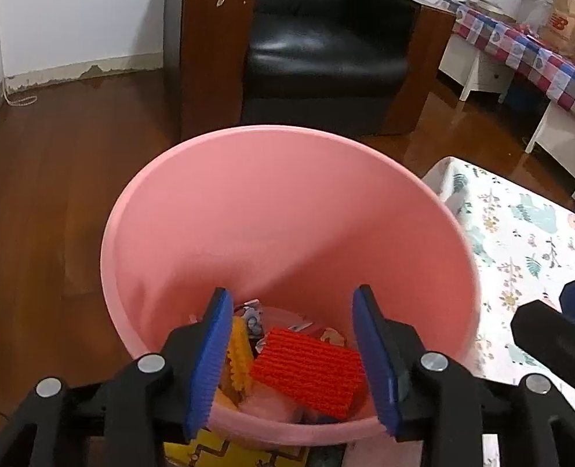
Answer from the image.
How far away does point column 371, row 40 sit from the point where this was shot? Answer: About 112.4 centimetres.
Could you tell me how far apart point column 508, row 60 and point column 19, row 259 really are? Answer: The distance is about 217.1 centimetres.
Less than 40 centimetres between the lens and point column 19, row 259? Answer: no
